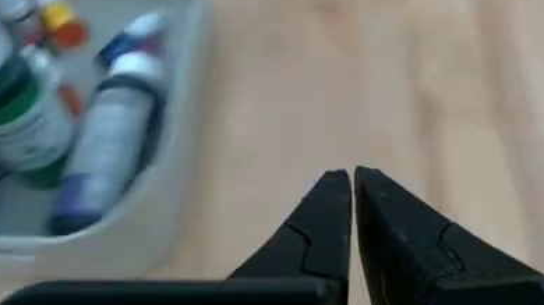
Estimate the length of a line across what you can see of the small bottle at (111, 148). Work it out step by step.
Actual size ≈ 2.8 cm
Edges: (80, 136), (138, 159)
Apparent size = √((138 - 80)² + (159 - 136)²) = 62 px
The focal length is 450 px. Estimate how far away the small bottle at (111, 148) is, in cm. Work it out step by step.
Distance = focal length · actual size / apparent size = 450 · 2.8 / 62 = 20.3 cm
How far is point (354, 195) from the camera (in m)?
0.10
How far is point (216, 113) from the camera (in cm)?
25.6
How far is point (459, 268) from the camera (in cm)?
6.0
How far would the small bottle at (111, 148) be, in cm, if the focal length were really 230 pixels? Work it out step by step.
Distance = focal length · actual size / apparent size = 230 · 2.8 / 62 = 10.4 cm
